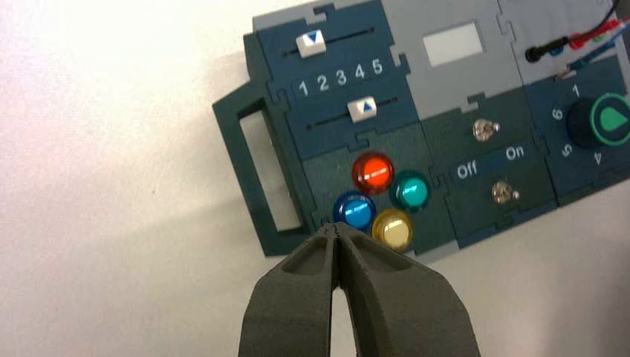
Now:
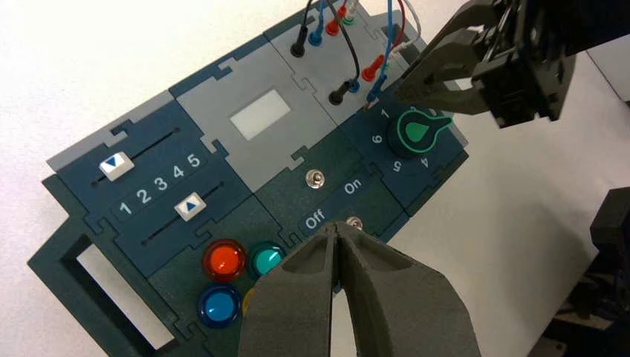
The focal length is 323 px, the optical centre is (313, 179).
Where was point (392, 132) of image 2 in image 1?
[577, 113]
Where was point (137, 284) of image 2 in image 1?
[292, 162]
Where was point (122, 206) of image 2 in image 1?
[301, 85]
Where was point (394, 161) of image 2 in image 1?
[565, 144]
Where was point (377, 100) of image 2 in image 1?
[574, 73]
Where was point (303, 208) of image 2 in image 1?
[460, 154]
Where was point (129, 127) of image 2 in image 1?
[330, 12]
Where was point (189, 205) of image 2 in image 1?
[366, 107]
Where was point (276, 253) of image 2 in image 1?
[420, 186]
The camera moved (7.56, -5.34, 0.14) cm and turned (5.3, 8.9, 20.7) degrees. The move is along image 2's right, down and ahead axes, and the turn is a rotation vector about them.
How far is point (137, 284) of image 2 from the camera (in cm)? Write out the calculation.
Same point in image 1: (292, 162)
Lens distortion: small
With the camera's turn undone = (292, 162) rotated by (-5.3, -8.9, -20.7) degrees = (242, 209)
Shift in x = 242 - 137 = 105 px
Pixels from centre = 242 - 313 = -71 px
Depth = (focal length * move right - pixels from centre * move ahead) / shift = (323 * 7.56 - (-71) * 0.14) / 105 = (2441.88 - (-9.94)) / 105 = 2451.82 / 105 = 23.4 cm
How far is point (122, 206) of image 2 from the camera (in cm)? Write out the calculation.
Same point in image 1: (301, 85)
Lens distortion: small
With the camera's turn undone = (301, 85) rotated by (-5.3, -8.9, -20.7) degrees = (224, 133)
Shift in x = 224 - 122 = 102 px
Pixels from centre = 224 - 313 = -89 px
Depth = (focal length * move right - pixels from centre * move ahead) / shift = (323 * 7.56 - (-89) * 0.14) / 102 = (2441.88 - (-12.46)) / 102 = 2454.34 / 102 = 24.1 cm
